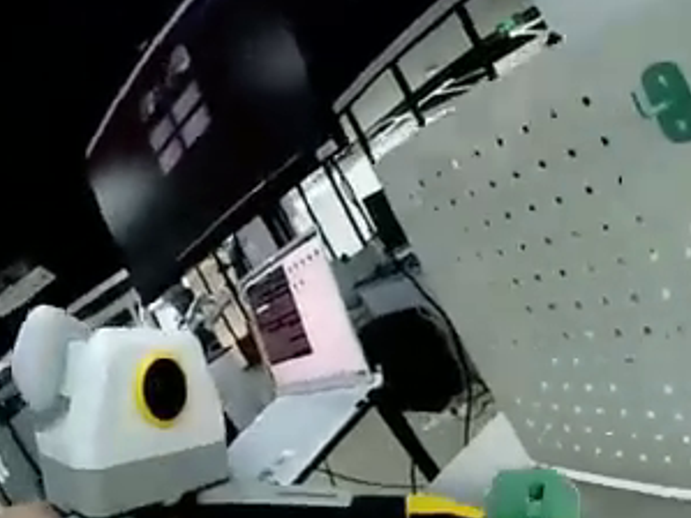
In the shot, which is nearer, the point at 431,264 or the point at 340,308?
the point at 431,264

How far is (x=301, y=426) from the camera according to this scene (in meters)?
0.73

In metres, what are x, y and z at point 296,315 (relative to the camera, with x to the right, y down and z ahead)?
(-0.086, 0.094, 0.838)

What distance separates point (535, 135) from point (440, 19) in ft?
13.91

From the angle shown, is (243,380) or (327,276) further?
(243,380)

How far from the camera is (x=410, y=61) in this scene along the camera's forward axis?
4.55 meters

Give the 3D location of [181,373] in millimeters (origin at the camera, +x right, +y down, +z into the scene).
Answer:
(-65, 40, 177)

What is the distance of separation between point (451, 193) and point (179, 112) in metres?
0.53

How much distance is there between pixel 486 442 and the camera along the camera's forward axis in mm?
598

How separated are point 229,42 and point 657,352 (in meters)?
0.63

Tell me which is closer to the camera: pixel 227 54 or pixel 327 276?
pixel 227 54

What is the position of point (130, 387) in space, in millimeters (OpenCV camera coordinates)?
(-79, 41, 157)

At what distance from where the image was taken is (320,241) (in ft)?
2.44

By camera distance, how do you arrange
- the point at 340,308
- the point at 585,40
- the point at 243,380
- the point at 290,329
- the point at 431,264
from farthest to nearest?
the point at 243,380 → the point at 290,329 → the point at 340,308 → the point at 431,264 → the point at 585,40

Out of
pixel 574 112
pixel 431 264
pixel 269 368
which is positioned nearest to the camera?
pixel 574 112

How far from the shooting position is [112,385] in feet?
0.50

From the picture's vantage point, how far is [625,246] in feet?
0.87

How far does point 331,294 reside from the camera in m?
0.74

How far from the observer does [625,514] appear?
337mm

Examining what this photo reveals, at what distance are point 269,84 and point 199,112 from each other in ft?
0.50

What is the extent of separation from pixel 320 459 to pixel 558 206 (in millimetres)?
472

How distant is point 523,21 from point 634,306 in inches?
148.29

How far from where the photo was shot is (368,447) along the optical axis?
102.04 inches
